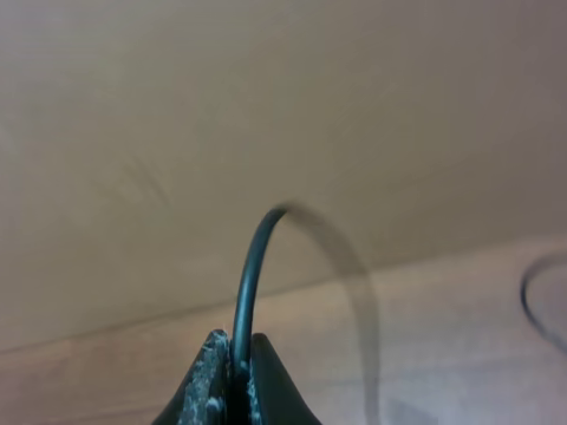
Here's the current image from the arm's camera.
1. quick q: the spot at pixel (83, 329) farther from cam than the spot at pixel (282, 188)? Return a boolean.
true
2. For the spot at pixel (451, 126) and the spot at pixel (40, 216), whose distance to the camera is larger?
The spot at pixel (40, 216) is further away.
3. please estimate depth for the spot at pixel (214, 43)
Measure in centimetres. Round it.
39 centimetres or so.
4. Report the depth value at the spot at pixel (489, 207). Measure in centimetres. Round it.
The camera is 55 centimetres from the spot at pixel (489, 207).
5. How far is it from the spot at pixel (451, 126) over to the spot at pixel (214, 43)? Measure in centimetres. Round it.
My estimate is 29 centimetres.
